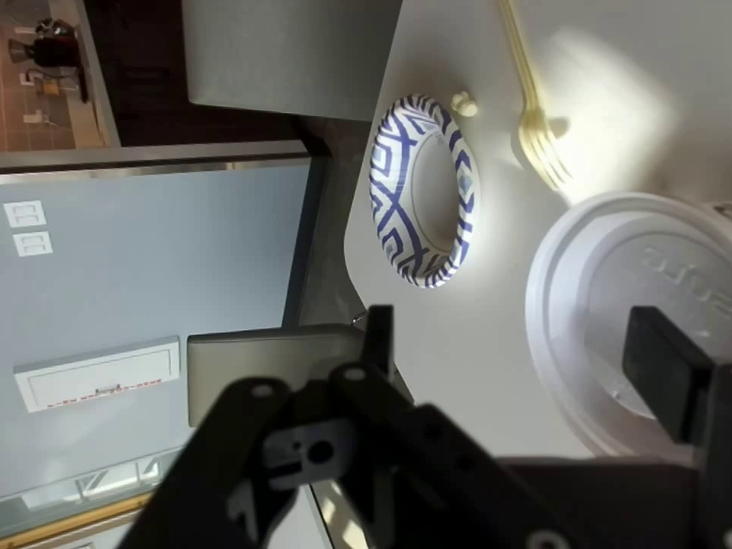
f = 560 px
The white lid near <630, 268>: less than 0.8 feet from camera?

yep

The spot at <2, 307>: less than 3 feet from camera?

nope

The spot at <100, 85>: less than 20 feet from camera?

yep

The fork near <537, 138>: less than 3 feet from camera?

yep

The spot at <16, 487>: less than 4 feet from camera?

nope

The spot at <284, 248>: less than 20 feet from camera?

yep

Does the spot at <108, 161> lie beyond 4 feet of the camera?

yep

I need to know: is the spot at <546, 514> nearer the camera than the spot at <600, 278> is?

yep

